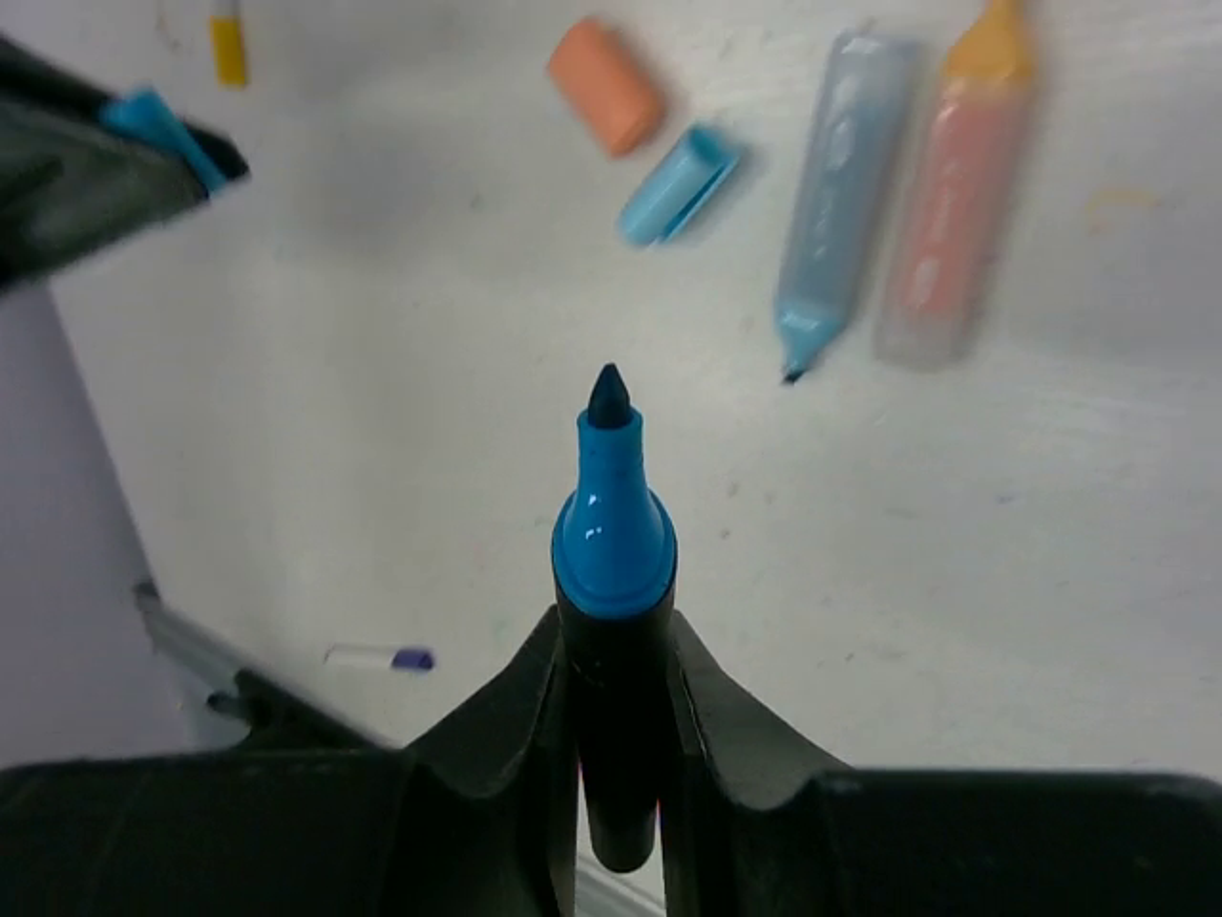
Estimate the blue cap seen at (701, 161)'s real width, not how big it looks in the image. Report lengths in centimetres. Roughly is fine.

2 centimetres

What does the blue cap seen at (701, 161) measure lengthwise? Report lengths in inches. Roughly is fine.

2 inches

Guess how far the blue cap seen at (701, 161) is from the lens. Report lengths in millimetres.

229 millimetres

